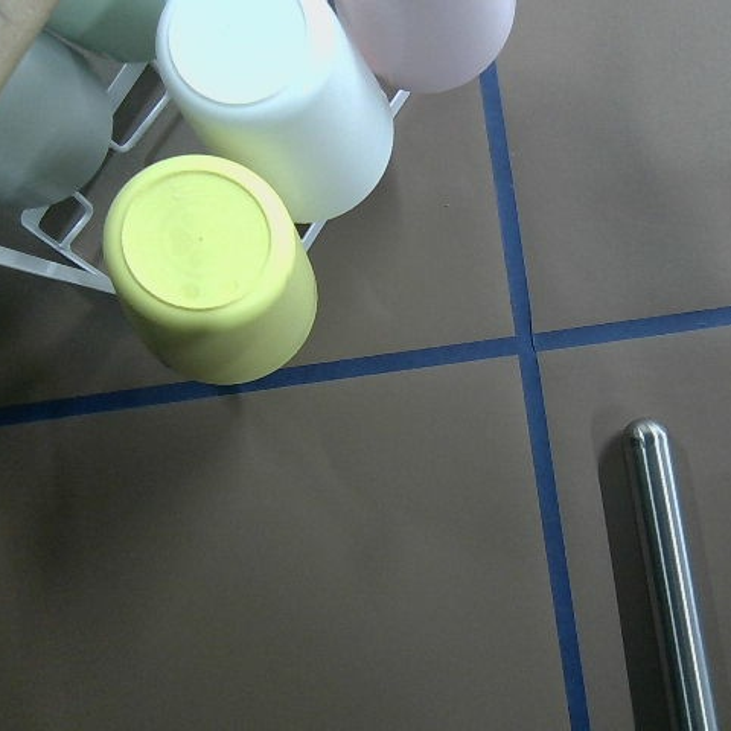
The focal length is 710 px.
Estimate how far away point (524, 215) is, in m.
0.373
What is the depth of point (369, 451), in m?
0.370
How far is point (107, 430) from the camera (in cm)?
37.1
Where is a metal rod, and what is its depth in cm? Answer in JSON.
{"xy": [648, 440], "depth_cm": 35.2}
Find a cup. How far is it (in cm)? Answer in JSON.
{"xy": [210, 273], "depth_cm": 21.6}
